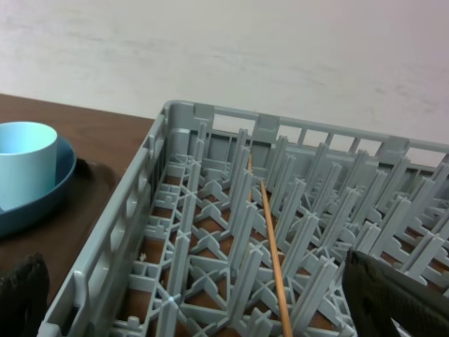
- Which way does the grey rack at (x=377, y=204) travel if it's shoved inward, toward the photo's middle, left or right?
- left
- Sliding the light blue cup straight sideways out of the frame, which way is the shorter trip, right or left?
- left
- Which direction, right or left, would you tug the light blue cup to get it farther from the middle of the image?
- left
